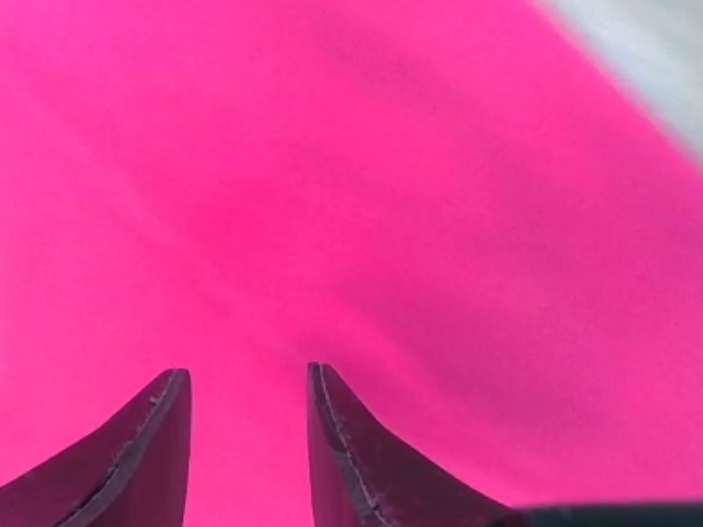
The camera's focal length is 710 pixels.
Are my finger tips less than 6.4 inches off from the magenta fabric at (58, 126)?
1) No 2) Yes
2
